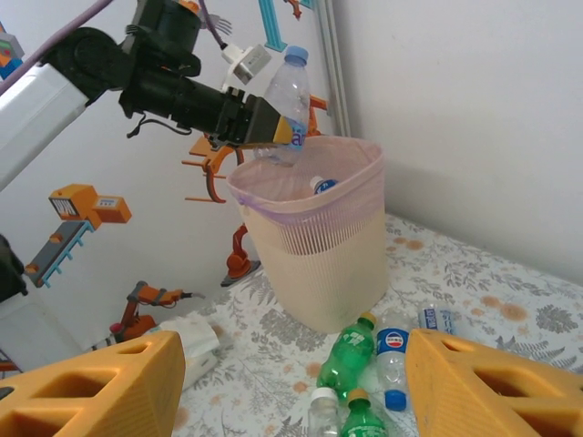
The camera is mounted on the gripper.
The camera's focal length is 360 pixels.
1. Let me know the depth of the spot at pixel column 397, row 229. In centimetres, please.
About 92.0 centimetres
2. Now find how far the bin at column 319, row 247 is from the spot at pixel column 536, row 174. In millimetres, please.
About 452 millimetres
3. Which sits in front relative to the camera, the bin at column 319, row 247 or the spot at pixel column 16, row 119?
The spot at pixel column 16, row 119
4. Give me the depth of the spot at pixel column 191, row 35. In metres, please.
About 0.421 metres
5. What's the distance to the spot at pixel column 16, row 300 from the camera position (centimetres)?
About 38.0 centimetres
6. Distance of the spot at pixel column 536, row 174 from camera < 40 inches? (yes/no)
Yes
